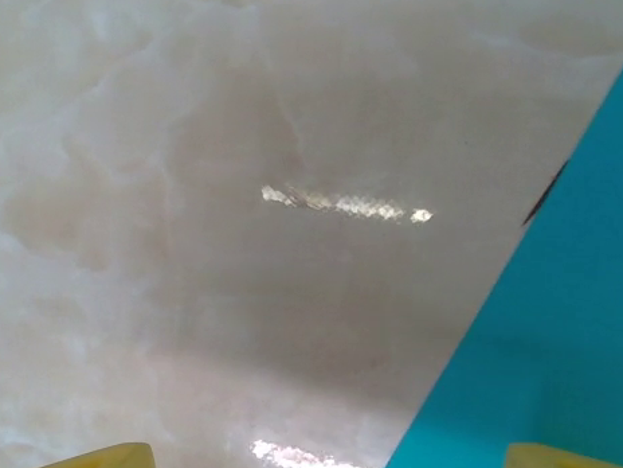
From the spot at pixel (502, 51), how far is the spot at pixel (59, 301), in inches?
Approximately 4.6 inches.
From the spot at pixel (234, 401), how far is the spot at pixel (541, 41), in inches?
Approximately 3.8 inches.
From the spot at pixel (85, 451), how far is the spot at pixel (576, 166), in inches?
Approximately 5.3 inches.
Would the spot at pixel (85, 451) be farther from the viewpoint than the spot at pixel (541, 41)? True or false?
True.
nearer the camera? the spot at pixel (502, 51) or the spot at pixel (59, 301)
The spot at pixel (502, 51).
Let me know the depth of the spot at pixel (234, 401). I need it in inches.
Approximately 4.7 inches.
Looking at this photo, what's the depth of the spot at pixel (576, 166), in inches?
Approximately 3.7 inches.
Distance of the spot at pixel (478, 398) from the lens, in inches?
Approximately 4.0 inches.
